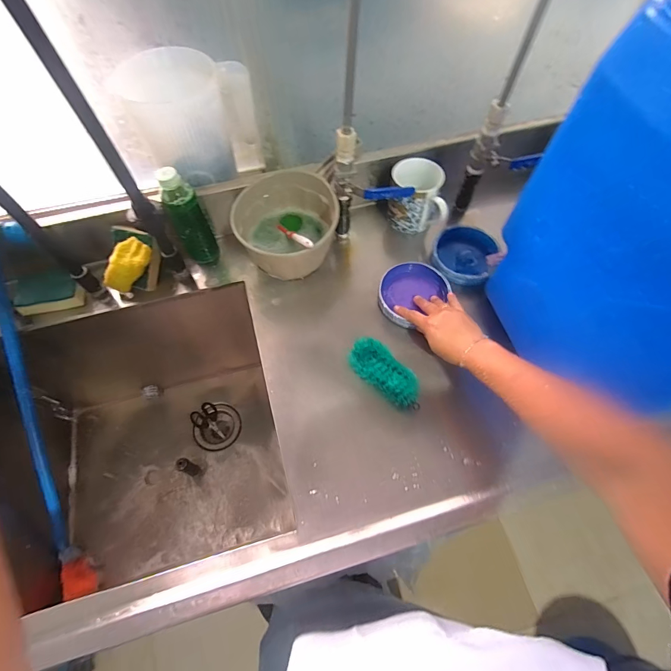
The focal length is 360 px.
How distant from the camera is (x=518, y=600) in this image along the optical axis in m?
1.167

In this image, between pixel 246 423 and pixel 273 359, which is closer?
pixel 273 359

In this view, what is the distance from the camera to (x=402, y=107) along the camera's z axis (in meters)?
0.722

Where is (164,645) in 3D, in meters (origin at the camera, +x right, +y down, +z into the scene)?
(-0.545, 0.988, 1.107)

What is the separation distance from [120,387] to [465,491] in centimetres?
99.9

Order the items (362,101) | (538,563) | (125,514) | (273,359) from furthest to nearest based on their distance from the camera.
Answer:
(538,563) → (125,514) → (362,101) → (273,359)

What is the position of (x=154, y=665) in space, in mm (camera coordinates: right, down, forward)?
(-564, 1029, 1079)

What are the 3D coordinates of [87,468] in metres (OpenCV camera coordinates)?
(-0.594, 0.320, 0.846)

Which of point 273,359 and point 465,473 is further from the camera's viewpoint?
point 273,359

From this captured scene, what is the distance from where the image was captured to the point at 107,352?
3.368 feet

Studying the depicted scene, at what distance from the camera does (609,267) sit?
0.381m

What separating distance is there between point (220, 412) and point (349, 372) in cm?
49.4

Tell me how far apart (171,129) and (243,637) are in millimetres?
1482

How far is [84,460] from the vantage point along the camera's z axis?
0.855 m

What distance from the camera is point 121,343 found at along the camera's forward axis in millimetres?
1055

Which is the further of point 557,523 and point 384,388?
point 557,523

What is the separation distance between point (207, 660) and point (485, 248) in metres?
1.465

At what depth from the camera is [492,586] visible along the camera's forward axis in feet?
3.820

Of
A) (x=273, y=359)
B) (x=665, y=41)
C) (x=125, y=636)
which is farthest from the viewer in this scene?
(x=273, y=359)

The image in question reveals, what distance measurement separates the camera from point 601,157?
364 mm

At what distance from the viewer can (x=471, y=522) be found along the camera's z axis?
1.564 feet

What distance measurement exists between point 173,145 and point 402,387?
52.1cm

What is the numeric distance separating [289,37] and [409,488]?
69.9 centimetres
